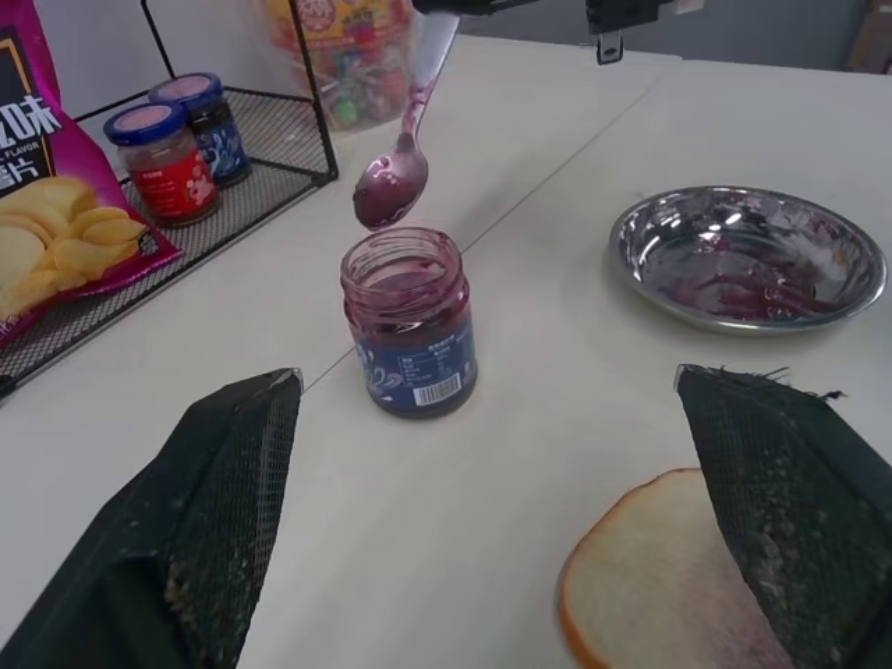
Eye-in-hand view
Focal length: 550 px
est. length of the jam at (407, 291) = 8.7 cm
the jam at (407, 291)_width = 5.2 cm
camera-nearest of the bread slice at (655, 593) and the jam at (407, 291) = the bread slice
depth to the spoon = 22.2 cm
